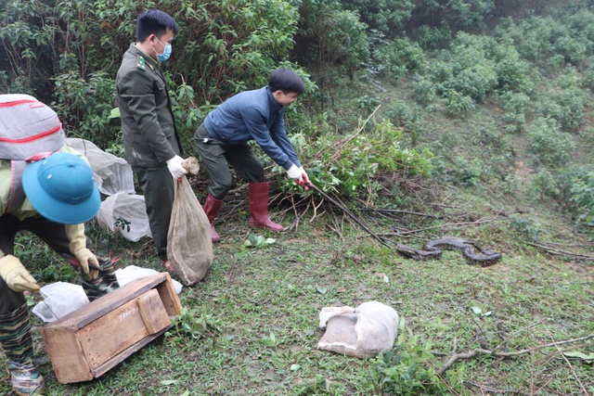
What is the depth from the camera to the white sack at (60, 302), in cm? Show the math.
Opposite edges: (33, 312), (81, 286)
Actual size across the view ~ 36.2 cm
Apparent size = sqrt((81 - 33)**2 + (312 - 286)**2) = 55 px
Focal length ~ 480 px
Depth = focal length * actual size / apparent size = 480 * 36.2 / 55 = 315.9 cm
